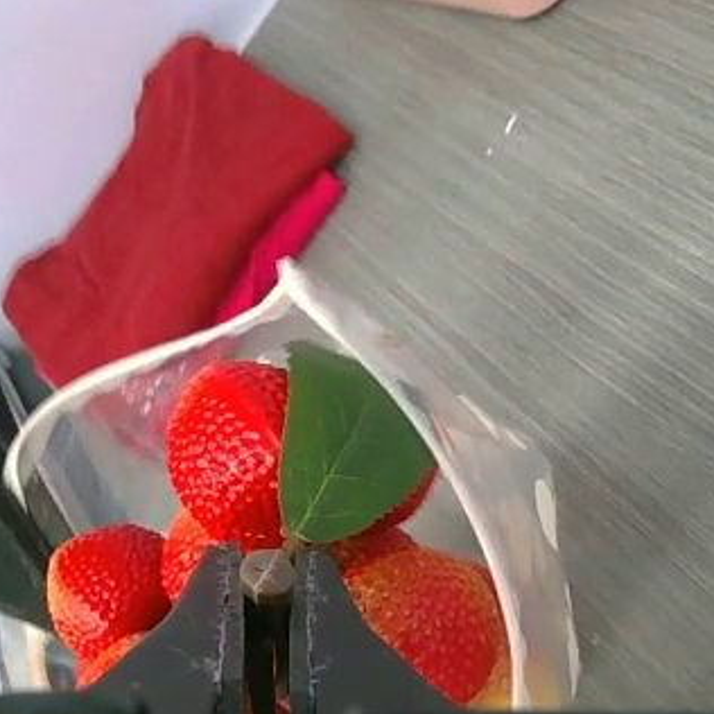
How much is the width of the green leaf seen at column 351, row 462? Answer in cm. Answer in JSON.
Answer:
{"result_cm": 2.8}
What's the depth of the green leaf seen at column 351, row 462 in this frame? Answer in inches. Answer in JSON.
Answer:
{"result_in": 6.2}
